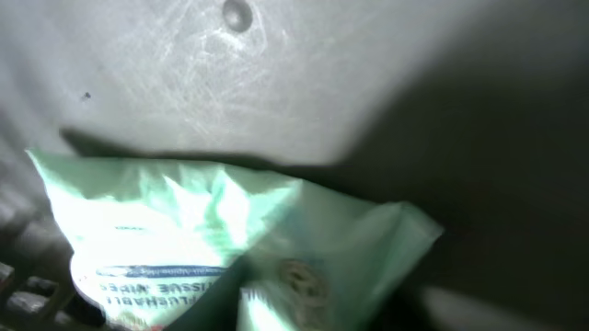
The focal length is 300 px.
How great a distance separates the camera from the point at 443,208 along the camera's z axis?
2.82 inches

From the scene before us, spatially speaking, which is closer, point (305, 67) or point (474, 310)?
point (305, 67)

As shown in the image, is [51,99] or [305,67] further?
[51,99]

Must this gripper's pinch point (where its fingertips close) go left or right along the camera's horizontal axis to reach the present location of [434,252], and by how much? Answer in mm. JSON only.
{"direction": "right", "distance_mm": 38}

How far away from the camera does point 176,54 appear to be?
0.070m

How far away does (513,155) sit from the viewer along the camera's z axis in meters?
0.060

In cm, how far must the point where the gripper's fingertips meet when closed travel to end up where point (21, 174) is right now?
12.1

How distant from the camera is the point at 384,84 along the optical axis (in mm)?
59

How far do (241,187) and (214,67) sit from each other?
29mm

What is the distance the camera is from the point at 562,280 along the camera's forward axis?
0.073 meters

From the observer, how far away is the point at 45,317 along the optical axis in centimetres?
13.5

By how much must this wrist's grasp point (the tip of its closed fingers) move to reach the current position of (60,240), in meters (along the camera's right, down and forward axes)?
(-0.118, 0.004, 0.054)

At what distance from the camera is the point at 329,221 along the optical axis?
0.227 ft

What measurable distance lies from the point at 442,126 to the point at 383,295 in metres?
0.039

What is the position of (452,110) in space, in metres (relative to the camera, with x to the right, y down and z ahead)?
(0.031, -0.011, 0.058)

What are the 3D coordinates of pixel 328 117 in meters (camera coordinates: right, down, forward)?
(0.007, -0.011, 0.067)

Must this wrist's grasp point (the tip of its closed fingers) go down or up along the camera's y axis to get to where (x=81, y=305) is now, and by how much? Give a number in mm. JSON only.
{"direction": "down", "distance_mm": 32}

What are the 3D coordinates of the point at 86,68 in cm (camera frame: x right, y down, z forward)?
(-5.7, -2.7, 8.0)

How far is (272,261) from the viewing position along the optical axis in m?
0.071

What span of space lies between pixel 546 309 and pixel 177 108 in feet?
0.370

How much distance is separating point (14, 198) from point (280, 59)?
15.4cm

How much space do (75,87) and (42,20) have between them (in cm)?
1.8

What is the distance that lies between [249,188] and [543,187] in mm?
63

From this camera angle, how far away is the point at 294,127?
71 mm
